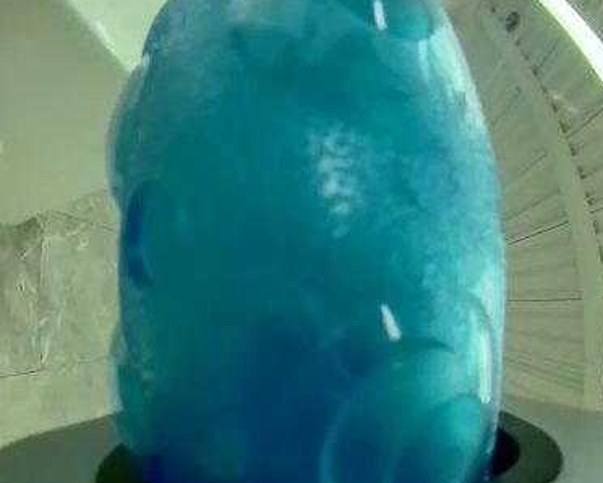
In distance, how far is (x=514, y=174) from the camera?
2.21m

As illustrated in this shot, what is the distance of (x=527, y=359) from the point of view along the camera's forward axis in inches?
78.09

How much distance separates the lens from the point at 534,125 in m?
1.80

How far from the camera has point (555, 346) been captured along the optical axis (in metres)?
1.61

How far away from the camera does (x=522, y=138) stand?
2.00 metres
